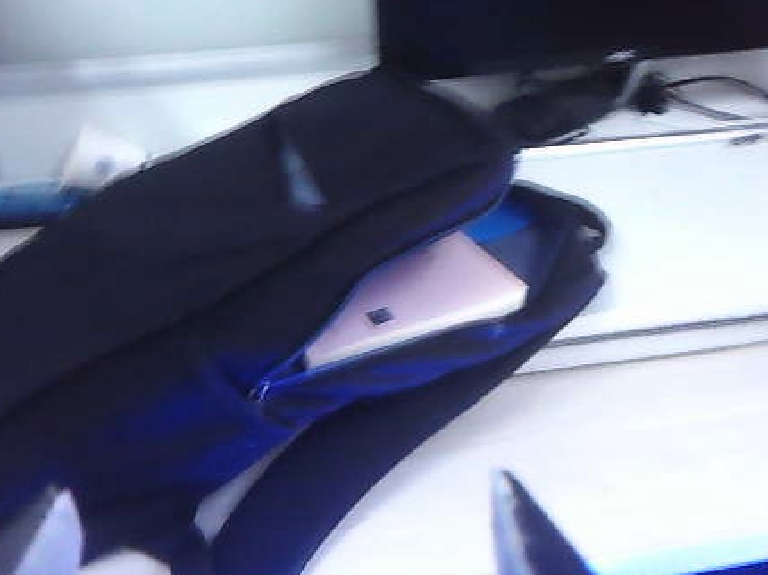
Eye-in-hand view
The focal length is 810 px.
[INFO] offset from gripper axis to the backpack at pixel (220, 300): left by 7.9 cm, down by 22.6 cm
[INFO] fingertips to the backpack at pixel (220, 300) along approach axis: 32.9 cm
